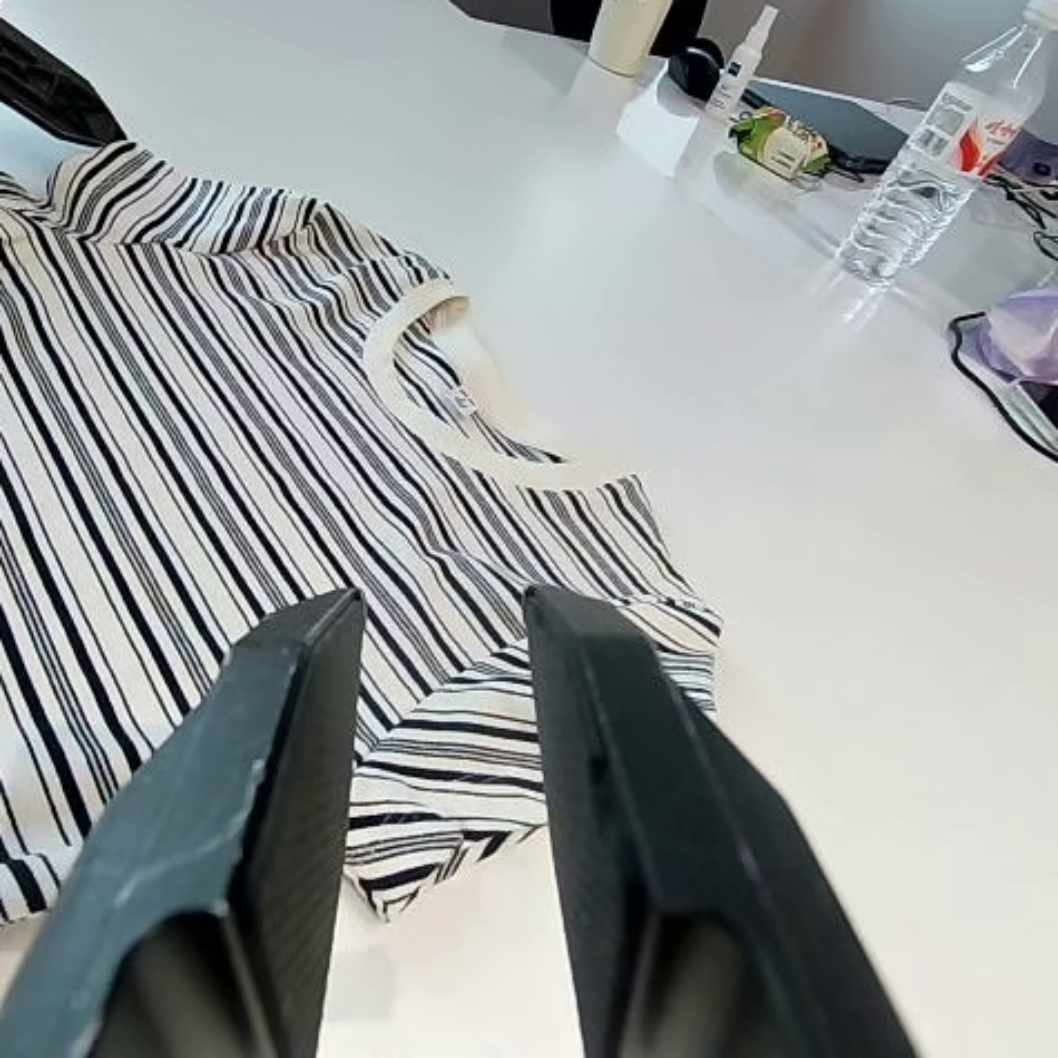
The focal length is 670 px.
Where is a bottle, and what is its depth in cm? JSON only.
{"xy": [912, 179], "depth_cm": 55.1}
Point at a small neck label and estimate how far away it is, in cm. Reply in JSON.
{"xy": [462, 395], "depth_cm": 33.4}
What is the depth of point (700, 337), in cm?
44.6
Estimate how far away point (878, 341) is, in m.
0.518
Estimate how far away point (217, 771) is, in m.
0.063
